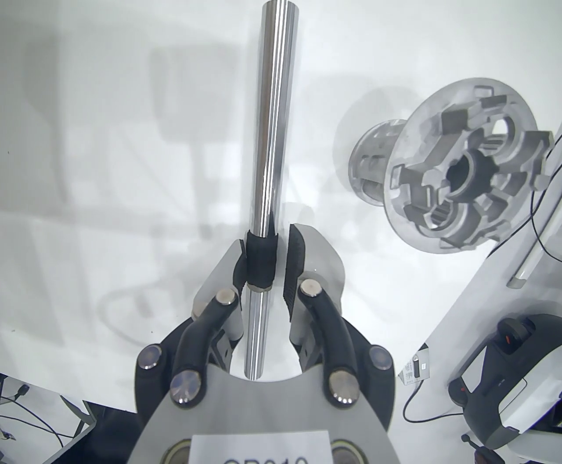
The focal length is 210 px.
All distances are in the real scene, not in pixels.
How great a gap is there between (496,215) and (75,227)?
0.213 m

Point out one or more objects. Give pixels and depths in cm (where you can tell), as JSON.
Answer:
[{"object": "polished steel rod", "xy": [275, 110], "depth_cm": 9.1}, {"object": "grey cast metal hub", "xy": [451, 175]}]

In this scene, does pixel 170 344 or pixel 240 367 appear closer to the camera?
pixel 170 344

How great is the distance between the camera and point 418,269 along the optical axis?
144mm

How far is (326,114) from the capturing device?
0.359 feet

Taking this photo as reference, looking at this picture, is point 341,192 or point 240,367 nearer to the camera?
point 341,192

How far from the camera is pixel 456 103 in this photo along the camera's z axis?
6.1 centimetres

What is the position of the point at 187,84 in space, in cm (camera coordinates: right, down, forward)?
(-4.4, -7.1, 10.3)

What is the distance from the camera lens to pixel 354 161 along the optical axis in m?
0.114

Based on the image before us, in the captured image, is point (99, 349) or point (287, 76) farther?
point (99, 349)

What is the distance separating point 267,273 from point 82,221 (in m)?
0.121

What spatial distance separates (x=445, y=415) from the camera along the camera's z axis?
1201mm

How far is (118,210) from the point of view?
5.01 inches

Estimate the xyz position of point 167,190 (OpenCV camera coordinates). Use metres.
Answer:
(-0.063, -0.021, 0.123)

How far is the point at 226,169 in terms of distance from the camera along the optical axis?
11.9 cm

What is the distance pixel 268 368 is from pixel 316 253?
0.467 feet

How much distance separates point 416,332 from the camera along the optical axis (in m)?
0.166

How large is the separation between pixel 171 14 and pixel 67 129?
8.2 centimetres
